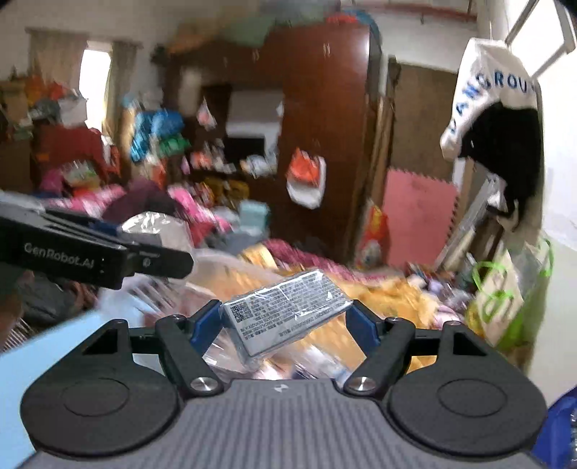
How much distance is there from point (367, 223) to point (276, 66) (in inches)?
68.17

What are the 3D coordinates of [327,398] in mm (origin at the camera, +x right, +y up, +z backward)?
(9, -36, -54)

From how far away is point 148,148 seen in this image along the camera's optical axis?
2736 mm

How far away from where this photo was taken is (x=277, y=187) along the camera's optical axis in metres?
2.503

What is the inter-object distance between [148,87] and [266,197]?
2541mm

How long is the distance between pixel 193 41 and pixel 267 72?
1.300 m

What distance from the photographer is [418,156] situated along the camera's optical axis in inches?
89.54

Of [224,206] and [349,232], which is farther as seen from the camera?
[224,206]

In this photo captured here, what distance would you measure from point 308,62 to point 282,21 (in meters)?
0.611

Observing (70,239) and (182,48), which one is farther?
(182,48)

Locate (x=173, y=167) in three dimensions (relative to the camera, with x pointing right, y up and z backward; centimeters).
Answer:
(-127.3, 83.9, -276.6)

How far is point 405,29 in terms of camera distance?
1937 mm

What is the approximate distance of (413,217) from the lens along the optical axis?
7.657 ft

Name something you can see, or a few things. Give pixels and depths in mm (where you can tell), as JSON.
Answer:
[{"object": "flat white wrapped packet", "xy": [284, 317]}, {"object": "green bag", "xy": [504, 295], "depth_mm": 607}, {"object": "blue table", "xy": [43, 346]}]

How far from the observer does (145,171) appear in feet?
9.027

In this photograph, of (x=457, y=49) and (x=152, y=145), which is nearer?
(x=457, y=49)

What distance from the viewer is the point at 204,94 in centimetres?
267.1

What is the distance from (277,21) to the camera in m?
2.027
